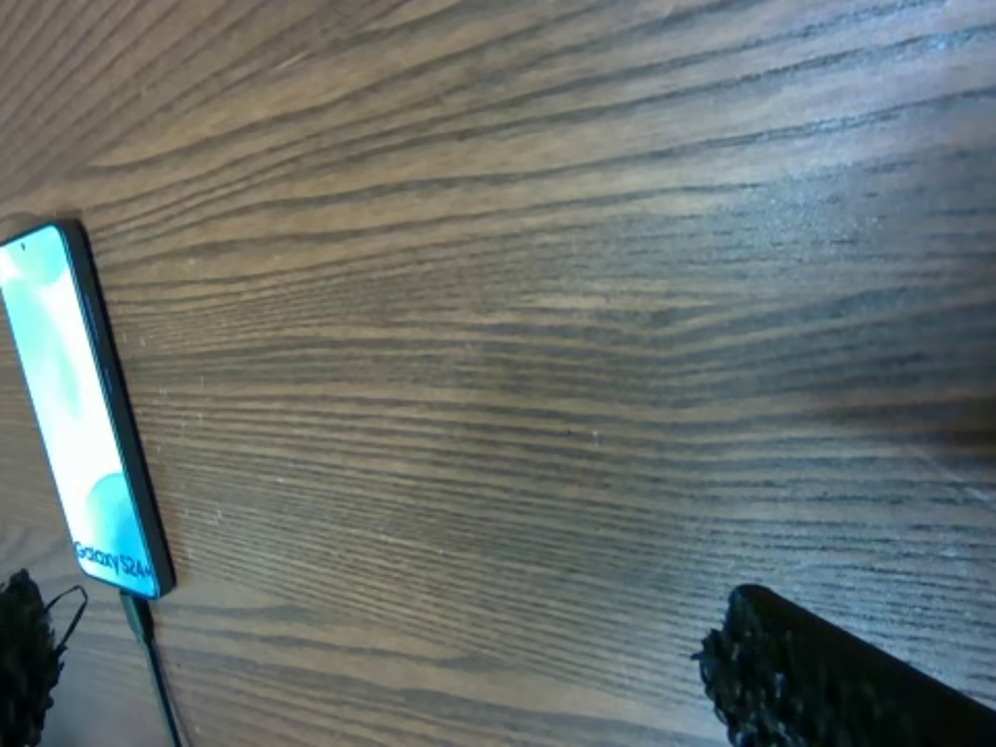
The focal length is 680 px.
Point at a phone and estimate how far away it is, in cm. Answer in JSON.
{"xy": [42, 258], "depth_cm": 26.5}
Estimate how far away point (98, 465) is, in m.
0.279
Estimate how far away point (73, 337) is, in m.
0.266
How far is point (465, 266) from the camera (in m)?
0.155
